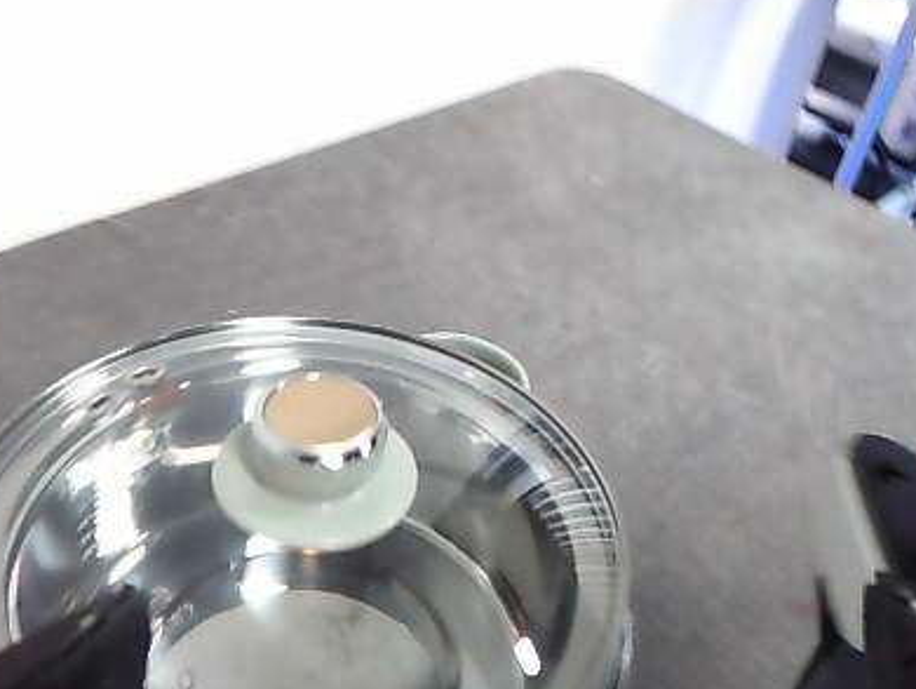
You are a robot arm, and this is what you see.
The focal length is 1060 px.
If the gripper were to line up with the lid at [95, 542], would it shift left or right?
Left
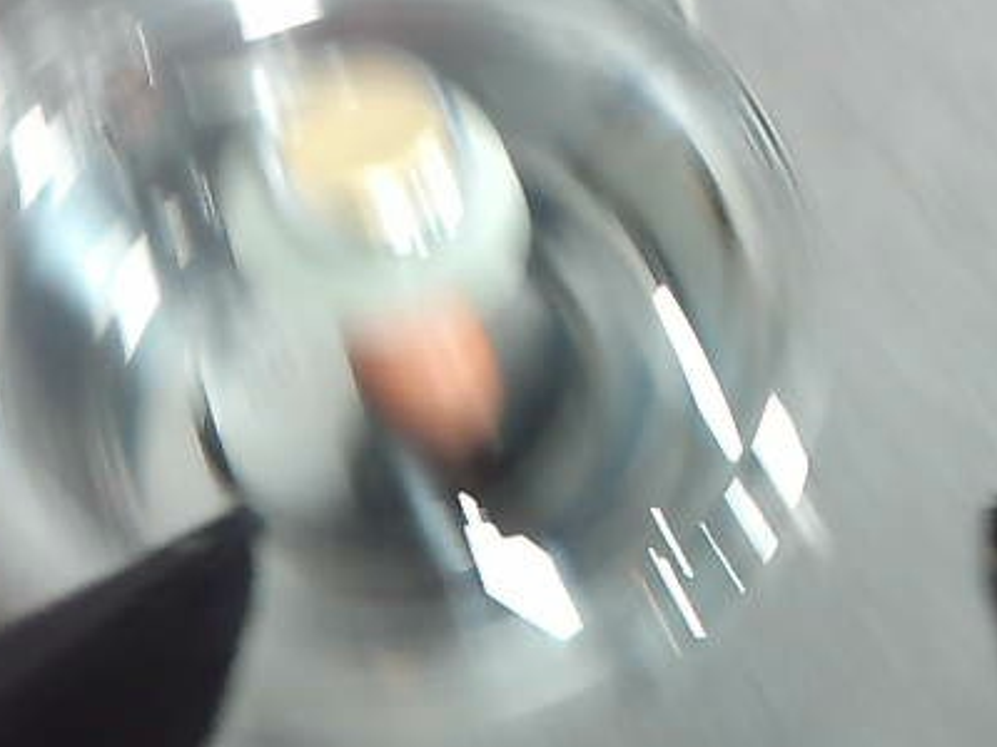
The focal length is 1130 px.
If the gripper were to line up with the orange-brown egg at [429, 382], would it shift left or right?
Left
